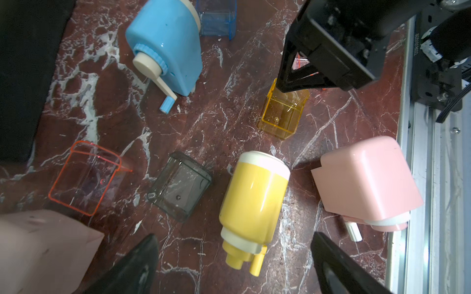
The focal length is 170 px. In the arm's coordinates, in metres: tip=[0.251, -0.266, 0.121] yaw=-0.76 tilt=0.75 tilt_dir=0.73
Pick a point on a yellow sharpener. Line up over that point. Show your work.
Yellow sharpener: at (254, 201)
Spot straight below the gripper: (232, 229)
Error right in the picture: about 0.017 m
Error up in the picture: about 0.019 m
Picture right, in the arm's axes = (cos(yaw), sin(yaw)) = (cos(-0.76), sin(-0.76)) = (0.725, -0.689)
Picture up, in the arm's axes = (-sin(yaw), cos(yaw)) = (0.689, 0.725)
Move = error right * picture right + error up * picture up = 0.017 * (0.725, -0.689) + 0.019 * (0.689, 0.725) = (0.025, 0.002) m
Goal = tip + move = (0.251, -0.266) + (0.025, 0.002) = (0.276, -0.264) m
Length of the move = sqrt(0.025^2 + 0.002^2) = 0.025 m
Lined up before the move (within 0.02 m)? 0.025 >= 0.02, so no
